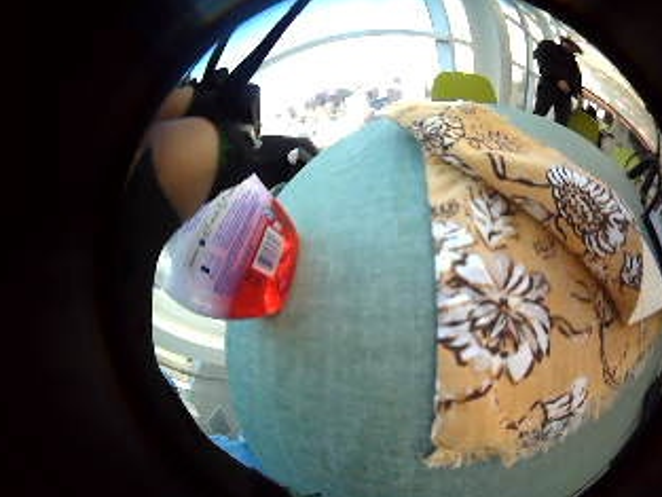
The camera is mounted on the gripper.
[request] How far does the camera sit from the surface at [394, 119] (centimeters)? Round it. Don't use digits.
[reply] eighteen centimetres
[request] Answer this for the image: the surface at [364, 369] closer to the camera than the surface at [311, 261]?
[reply] yep
[request] Report the depth value at the surface at [479, 339]. Answer in centimeters. Round it. Don't use digits.
[reply] six centimetres
[request] Range to the surface at [409, 265] (centimeters)? Round it. Don't use digits.
[reply] ten centimetres
[request] what's the real distance the surface at [280, 121] to the surface at [394, 119]
Answer in centimeters. Round it. Don't use digits.
[reply] two hundred eighty-two centimetres
[request] In this picture, how far from the camera is the surface at [468, 309] (centimeters)? Round it. Don't use digits.
[reply] seven centimetres
